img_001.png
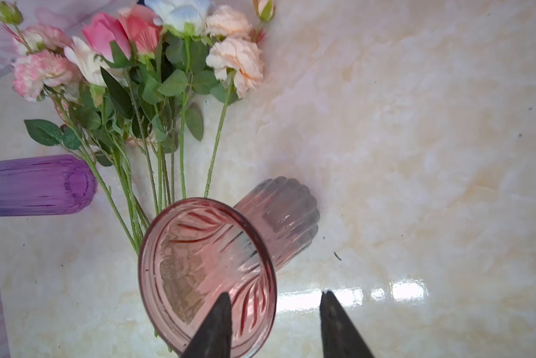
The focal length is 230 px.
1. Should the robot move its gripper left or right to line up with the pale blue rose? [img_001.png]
Left.
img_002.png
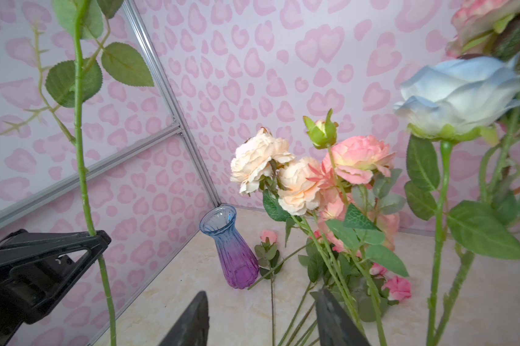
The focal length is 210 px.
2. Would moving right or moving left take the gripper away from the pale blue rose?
Left.
